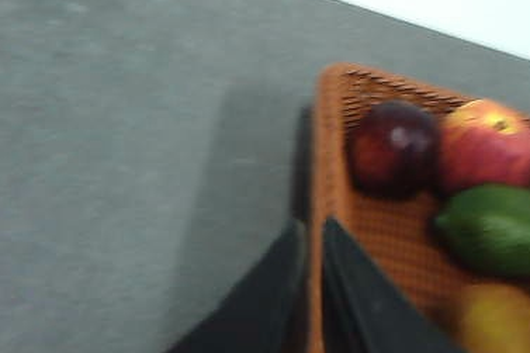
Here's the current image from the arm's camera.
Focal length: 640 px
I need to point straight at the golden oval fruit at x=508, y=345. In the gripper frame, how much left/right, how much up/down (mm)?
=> In the tool frame, pointing the fingers straight at the golden oval fruit at x=508, y=345 calls for a shift of 88 millimetres right and 145 millimetres down.
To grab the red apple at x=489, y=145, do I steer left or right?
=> Confirmed: right.
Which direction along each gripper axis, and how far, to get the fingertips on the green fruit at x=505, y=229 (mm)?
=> You'd move 111 millimetres right, 140 millimetres down and 217 millimetres forward.
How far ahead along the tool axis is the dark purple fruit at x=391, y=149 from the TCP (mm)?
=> 261 millimetres along the approach axis.
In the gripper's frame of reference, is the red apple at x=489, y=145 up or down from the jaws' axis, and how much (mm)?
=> The up/down offset of the red apple at x=489, y=145 from the tool axis, in gripper coordinates, is 112 millimetres down.
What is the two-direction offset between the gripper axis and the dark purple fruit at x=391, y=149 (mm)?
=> Move 48 millimetres right and 110 millimetres down.
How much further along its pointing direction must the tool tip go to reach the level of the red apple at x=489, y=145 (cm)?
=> Around 27.1 centimetres forward.
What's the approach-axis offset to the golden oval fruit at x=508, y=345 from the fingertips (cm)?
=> Roughly 13.0 centimetres ahead of the tips.
